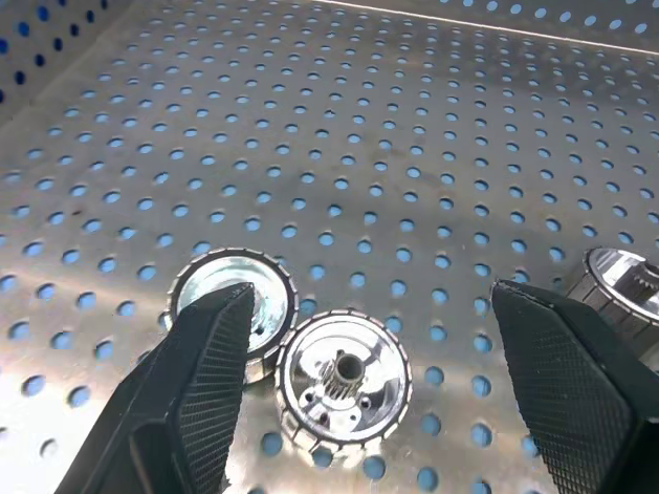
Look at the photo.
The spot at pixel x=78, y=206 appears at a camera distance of 18.2 centimetres.
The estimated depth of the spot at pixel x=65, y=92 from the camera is 22.6 centimetres.
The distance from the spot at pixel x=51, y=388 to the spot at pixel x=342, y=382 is 9.9 centimetres.
